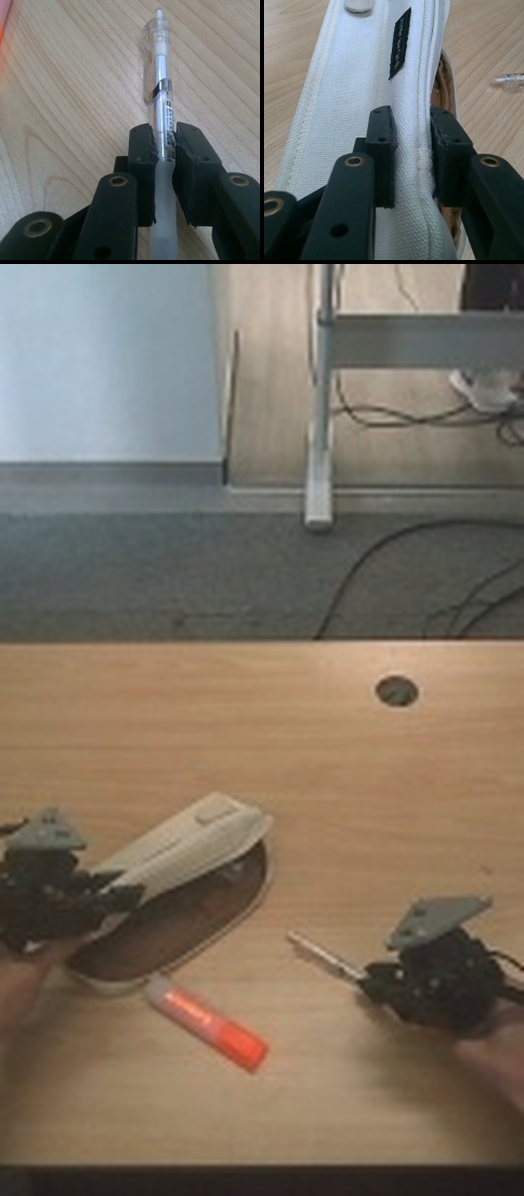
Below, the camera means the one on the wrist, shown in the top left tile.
* **greater camera distance (point (86, 245), point (164, 158)):** point (164, 158)
* **range to point (51, 126):** 5.0 inches
* **distance from camera to point (221, 28):** 5.5 inches
